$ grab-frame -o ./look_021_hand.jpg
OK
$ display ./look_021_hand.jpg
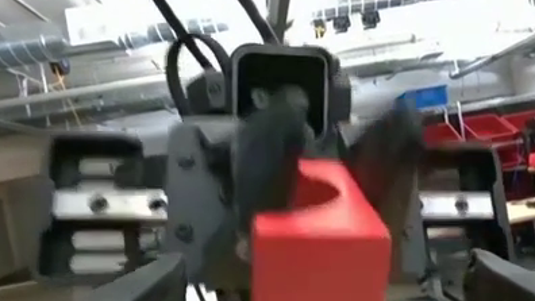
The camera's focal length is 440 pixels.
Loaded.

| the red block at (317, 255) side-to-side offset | 0.4 centimeters left. |
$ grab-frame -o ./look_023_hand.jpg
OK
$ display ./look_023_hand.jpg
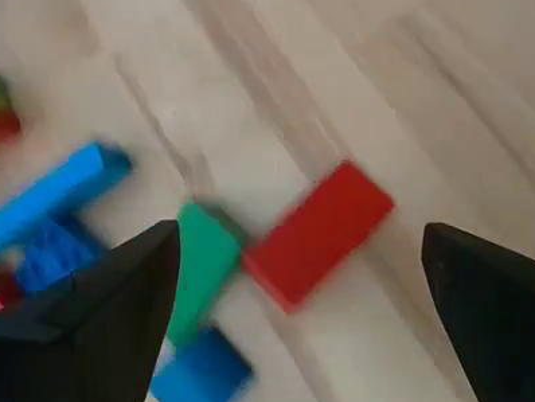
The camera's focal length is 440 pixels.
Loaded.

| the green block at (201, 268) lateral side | Left. |
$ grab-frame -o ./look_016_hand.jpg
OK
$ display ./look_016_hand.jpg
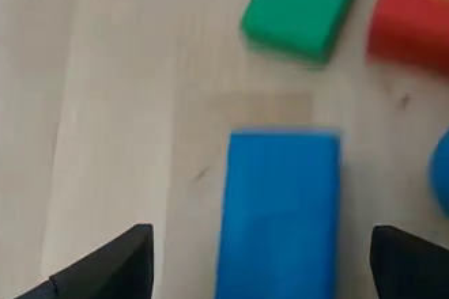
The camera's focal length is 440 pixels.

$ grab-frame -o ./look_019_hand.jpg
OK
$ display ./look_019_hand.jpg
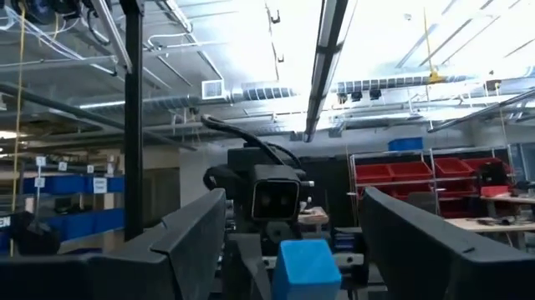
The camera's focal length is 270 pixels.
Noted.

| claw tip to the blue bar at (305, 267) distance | 6.2 centimeters. |
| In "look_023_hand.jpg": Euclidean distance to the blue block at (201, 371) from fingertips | 9.2 centimeters. |
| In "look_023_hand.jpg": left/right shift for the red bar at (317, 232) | 1.0 centimeters right. |
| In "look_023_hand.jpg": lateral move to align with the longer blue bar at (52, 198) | 10.6 centimeters left. |
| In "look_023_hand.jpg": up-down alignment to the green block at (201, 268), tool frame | 4.2 centimeters down. |
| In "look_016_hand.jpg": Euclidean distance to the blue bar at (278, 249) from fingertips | 0.6 centimeters. |
